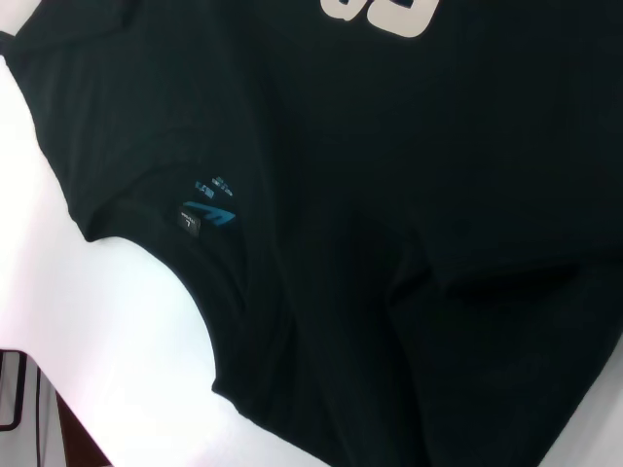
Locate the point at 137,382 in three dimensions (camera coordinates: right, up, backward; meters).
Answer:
(-0.104, -0.086, -0.344)

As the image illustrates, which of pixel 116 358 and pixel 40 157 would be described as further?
pixel 40 157

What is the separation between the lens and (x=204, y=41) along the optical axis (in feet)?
1.139

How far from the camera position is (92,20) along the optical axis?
419 millimetres

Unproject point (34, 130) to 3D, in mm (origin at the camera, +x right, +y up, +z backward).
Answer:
(-217, 80, -456)

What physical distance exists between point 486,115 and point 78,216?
10.64 inches

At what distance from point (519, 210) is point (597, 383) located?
0.223ft

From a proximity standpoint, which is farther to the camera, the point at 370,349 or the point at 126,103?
the point at 126,103

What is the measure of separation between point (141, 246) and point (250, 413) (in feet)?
0.420

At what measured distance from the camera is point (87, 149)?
401 millimetres

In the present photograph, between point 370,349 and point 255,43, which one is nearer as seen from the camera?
point 370,349

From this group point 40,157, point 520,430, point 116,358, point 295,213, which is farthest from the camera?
point 40,157

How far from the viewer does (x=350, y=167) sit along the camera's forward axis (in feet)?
0.898

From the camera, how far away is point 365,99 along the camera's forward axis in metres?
0.277

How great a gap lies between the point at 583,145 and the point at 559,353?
7.8 centimetres

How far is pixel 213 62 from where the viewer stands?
0.339 meters

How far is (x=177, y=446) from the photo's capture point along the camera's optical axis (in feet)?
1.047

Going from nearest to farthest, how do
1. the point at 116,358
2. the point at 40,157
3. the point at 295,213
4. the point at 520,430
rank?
the point at 520,430 < the point at 295,213 < the point at 116,358 < the point at 40,157

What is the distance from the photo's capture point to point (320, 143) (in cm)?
28.7

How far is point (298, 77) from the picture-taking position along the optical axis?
302mm

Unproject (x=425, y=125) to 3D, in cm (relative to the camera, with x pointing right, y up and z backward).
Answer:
(4.7, 4.8, -25.6)

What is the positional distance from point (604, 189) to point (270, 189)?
147 millimetres

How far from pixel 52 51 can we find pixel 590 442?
1.403ft
